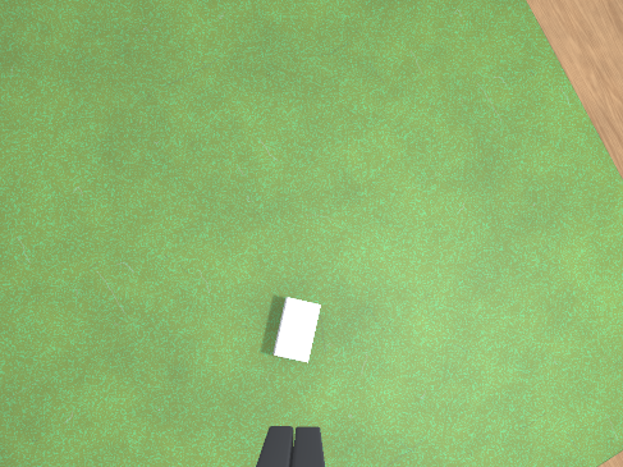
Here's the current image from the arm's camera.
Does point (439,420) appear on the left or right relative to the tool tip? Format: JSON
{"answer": "right"}
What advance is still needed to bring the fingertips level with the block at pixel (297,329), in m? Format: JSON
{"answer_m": 0.243}
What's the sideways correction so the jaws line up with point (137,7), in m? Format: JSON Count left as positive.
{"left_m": 0.140}
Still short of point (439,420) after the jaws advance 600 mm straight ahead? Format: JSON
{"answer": false}
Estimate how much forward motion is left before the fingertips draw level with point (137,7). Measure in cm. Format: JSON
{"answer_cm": 32.4}
